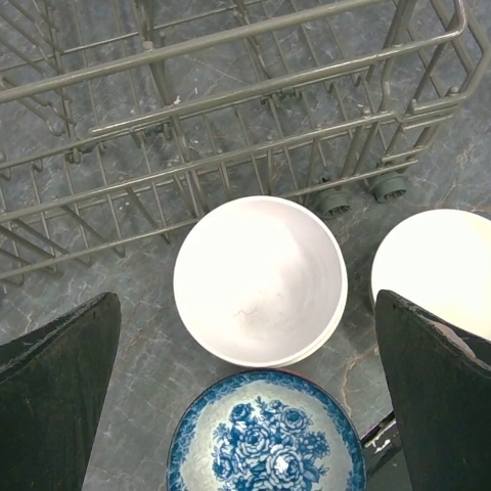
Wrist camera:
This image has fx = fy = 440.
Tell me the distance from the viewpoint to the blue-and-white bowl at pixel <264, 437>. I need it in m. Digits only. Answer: 0.308
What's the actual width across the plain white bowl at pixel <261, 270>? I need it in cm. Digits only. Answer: 11.1
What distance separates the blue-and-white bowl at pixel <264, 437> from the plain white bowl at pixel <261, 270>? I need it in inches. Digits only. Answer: 4.6
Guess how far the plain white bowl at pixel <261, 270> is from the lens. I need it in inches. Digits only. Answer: 13.0
